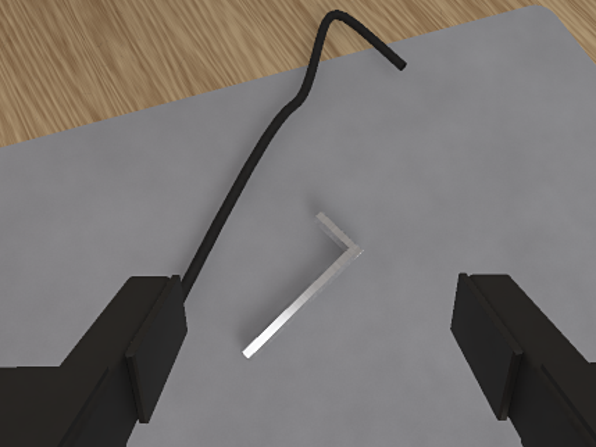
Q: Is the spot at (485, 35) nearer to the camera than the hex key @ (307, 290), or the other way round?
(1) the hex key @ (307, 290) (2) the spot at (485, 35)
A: 1
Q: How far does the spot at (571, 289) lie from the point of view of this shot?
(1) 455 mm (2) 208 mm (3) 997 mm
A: 2
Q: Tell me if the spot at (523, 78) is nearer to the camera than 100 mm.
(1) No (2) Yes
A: 1
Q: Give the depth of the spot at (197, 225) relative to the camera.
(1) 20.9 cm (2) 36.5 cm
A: 1
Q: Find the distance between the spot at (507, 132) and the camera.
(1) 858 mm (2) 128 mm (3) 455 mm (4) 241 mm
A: 4
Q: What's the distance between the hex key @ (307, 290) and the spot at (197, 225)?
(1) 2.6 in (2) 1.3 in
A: 1
